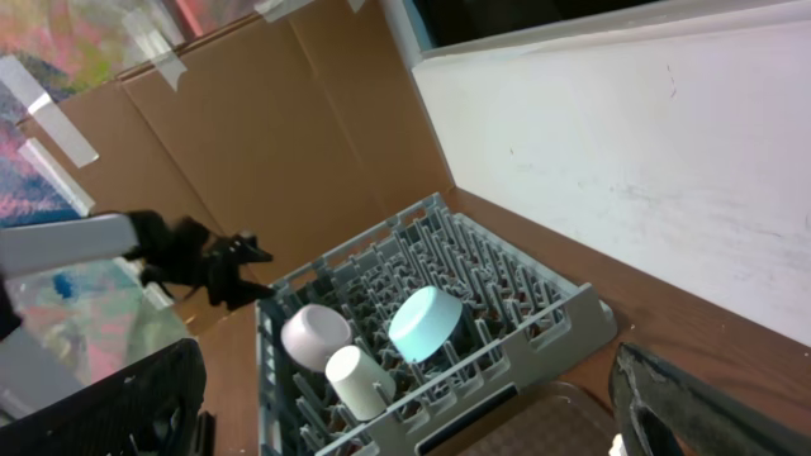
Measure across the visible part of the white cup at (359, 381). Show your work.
Actual size ≈ 6.6 cm
Opposite edges: (341, 400), (377, 364)
Size in pixels = √((377 − 341)² + (400 − 364)²) = 51 px
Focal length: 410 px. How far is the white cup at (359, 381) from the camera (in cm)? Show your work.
Depth = focal length × actual size ÷ size in pixels = 410 × 6.6 ÷ 51 = 53.1 cm
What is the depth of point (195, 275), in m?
0.65
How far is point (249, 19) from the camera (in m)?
0.90
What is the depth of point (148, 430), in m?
0.08
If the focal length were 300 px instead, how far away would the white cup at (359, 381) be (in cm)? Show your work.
Depth = focal length × actual size ÷ size in pixels = 300 × 6.6 ÷ 51 = 38.8 cm
